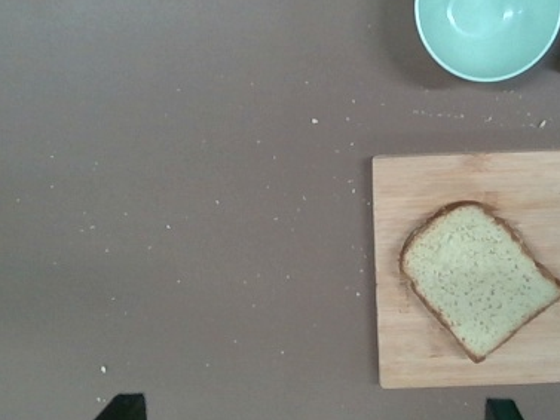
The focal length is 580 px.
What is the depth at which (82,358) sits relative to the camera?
2.071 feet

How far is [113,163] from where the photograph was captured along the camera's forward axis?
57.3cm

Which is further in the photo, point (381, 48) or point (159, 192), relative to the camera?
point (159, 192)

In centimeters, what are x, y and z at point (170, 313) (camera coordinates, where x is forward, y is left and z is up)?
(60.5, 11.0, -10.6)

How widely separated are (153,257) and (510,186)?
353mm

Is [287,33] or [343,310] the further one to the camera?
[343,310]

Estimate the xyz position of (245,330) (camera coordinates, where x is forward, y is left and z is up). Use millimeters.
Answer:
(598, 33, -123)

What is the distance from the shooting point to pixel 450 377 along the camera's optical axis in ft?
1.860

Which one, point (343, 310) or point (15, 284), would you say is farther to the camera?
point (15, 284)

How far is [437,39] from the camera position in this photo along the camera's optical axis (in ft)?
1.562

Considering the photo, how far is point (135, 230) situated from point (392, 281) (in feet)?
0.841

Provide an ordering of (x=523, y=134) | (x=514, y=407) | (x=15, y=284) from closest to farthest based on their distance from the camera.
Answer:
(x=514, y=407) → (x=523, y=134) → (x=15, y=284)

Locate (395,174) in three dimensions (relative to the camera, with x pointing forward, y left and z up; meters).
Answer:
(0.524, -0.108, 0.033)

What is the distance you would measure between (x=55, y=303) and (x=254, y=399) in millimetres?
226

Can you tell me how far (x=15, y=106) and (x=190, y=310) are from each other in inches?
10.07

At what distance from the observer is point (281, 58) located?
0.526 meters

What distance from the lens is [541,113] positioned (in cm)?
50.4

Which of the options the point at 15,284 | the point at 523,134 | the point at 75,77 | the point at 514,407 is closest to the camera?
the point at 514,407

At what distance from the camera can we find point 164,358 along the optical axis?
2.030 feet

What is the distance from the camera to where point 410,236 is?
52.6 centimetres

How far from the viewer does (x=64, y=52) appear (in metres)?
0.553

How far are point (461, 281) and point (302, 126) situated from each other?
0.681 feet

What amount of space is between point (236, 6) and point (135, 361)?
372 millimetres
